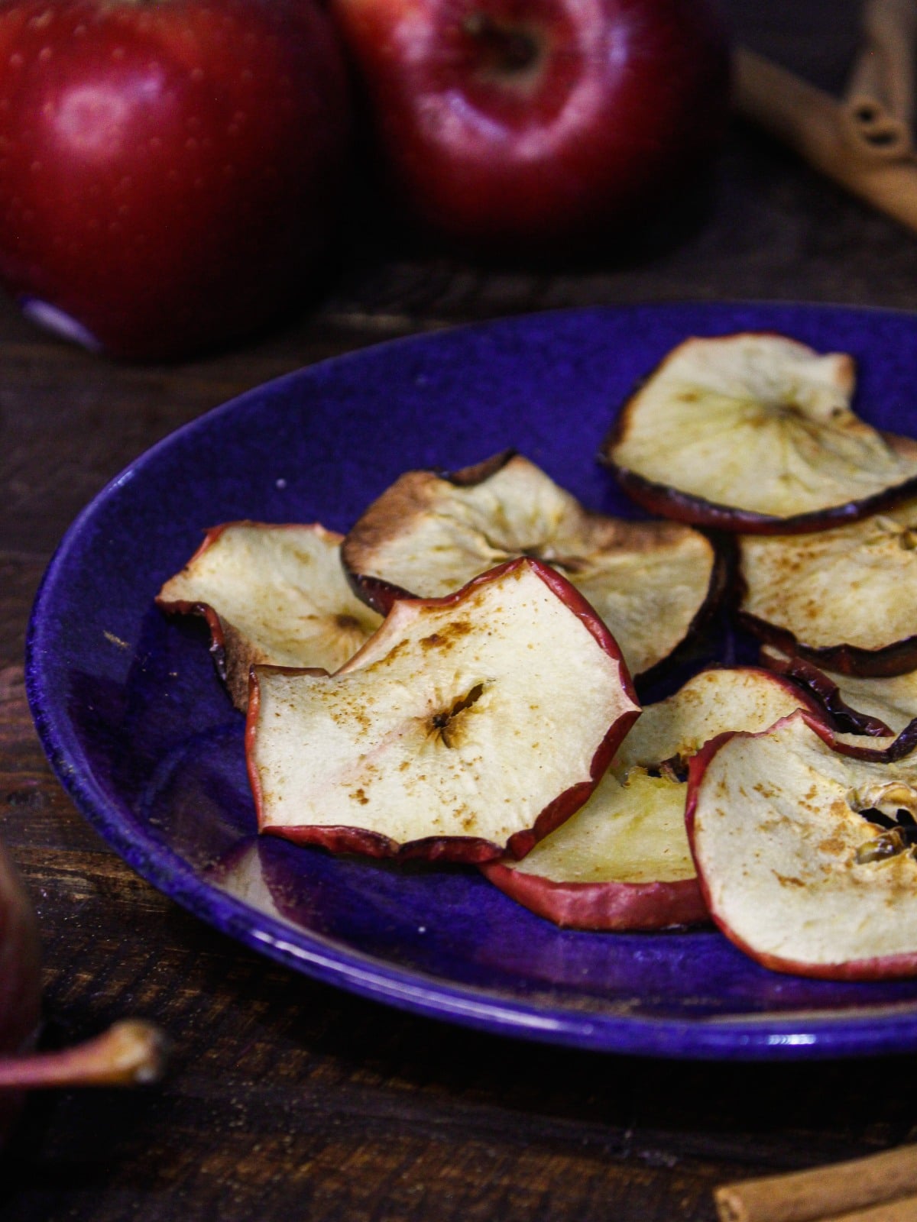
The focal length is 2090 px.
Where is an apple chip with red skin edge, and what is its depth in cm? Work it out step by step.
Position in the image: (444, 724)
Edges: (257, 797), (620, 657)
Apparent size = sqrt((620 - 257)**2 + (797 - 657)**2) = 389 px
Physical size ~ 6.0 cm
Distance = focal length * physical size / apparent size = 2090 * 6.0 / 389 = 32.2 cm
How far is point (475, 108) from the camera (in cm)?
48.4
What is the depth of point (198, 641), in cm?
36.1
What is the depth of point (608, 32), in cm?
47.6
